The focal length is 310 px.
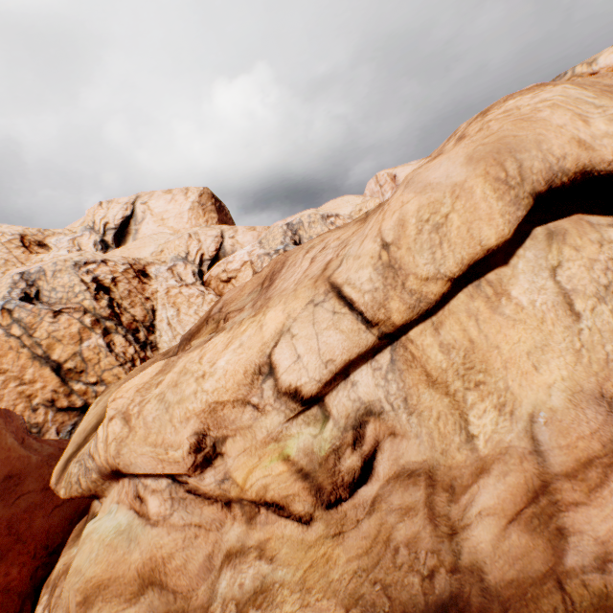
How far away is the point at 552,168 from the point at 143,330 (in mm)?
35104

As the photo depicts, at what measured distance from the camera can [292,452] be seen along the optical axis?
672 cm

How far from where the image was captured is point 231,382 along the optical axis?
6691 mm

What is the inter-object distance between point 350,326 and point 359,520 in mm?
4137

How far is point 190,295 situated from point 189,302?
0.90m

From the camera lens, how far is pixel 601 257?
5.88 m

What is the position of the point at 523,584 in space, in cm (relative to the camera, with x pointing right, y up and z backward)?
(353, -452, -498)

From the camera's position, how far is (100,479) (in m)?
8.76

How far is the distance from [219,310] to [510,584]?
9610 mm

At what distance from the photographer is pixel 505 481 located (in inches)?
213

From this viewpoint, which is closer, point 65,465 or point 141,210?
point 65,465

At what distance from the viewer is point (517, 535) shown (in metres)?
5.21

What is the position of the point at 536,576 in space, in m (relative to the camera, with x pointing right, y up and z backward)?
(3.72, -4.35, -4.95)

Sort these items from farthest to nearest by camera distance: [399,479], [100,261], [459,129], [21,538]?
[100,261] > [21,538] > [459,129] > [399,479]

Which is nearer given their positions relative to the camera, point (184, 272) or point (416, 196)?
point (416, 196)

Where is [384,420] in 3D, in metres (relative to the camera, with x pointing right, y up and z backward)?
(1.72, -2.53, -6.76)

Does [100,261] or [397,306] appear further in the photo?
[100,261]

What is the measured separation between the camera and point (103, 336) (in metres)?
29.4

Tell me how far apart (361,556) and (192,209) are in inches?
2816

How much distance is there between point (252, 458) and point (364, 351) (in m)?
3.45

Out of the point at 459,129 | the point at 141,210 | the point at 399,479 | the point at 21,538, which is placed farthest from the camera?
the point at 141,210

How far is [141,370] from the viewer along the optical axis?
1255 centimetres

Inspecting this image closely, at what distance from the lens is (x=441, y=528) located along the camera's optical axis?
19.3 ft
